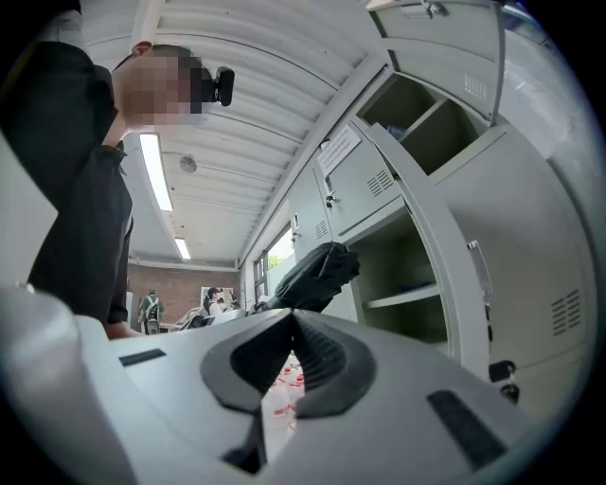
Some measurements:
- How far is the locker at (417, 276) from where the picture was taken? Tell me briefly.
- Estimated at 53.8 centimeters.
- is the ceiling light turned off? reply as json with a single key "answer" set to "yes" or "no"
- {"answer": "no"}
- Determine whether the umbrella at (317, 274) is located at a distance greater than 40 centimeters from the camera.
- No.
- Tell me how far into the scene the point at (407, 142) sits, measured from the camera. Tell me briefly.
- About 35.6 centimeters.
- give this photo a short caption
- gripper view beside open grey lockers
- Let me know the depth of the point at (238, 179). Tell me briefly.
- It's 196.9 centimeters away.
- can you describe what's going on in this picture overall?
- a wide fisheye view looks up past a gripper's dark jaws at a bank of grey metal lockers, some of them open. a person in dark clothes with a blurred face and a device on their head stands on the left. behind them is a room with a white ridged ceiling, strip lights and a brick wall.
